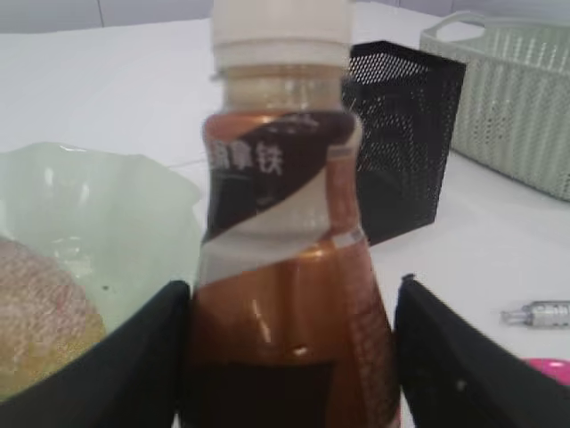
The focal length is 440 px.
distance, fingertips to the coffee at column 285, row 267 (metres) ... 0.038
